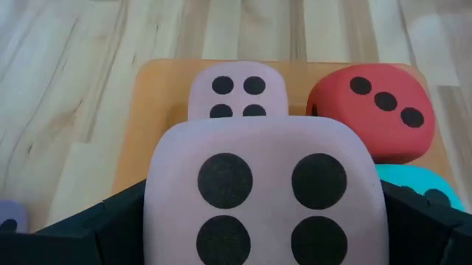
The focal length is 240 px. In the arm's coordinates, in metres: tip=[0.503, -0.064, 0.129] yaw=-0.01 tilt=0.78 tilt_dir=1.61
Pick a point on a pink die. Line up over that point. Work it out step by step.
Pink die: pixel (265, 199)
Where the gripper would land: (259, 176)
Gap right in the image ≈ 0.000 m
Gap up in the image ≈ -0.015 m
Image right, in the arm's axes = (cos(yaw), sin(yaw)) = (cos(-0.01), sin(-0.01)) = (1.000, -0.010)
Image up, in the arm's axes = (-sin(yaw), cos(yaw)) = (0.010, 1.000)
Move = gap right · image right + gap up · image up = 0.000 · (1.000, -0.010) + (-0.015) · (0.010, 1.000) = (0.000, -0.015) m
Goal = tip + move = (0.503, -0.064) + (0.000, -0.015) = (0.503, -0.079) m
Length of the move = √(0.000² + (-0.015)²) = 0.015 m
Lined up before the move (within 0.02 m)? 0.015 < 0.02, so yes
